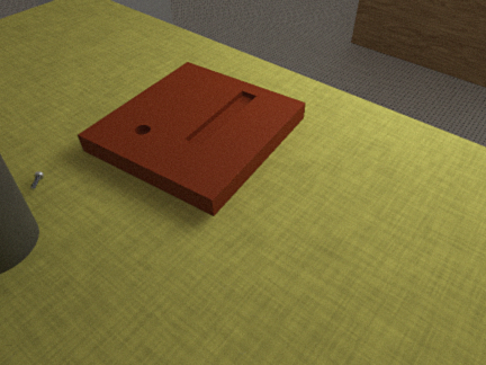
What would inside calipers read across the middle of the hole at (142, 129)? 1.9 cm
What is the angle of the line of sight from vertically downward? 45°
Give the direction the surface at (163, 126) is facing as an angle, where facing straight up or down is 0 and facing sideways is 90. 0°
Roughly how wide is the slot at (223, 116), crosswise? 2.3 cm
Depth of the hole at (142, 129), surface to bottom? 0.9 cm
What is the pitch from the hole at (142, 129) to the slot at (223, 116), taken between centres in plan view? 9.7 cm
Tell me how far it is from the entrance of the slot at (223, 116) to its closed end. 0.7 cm
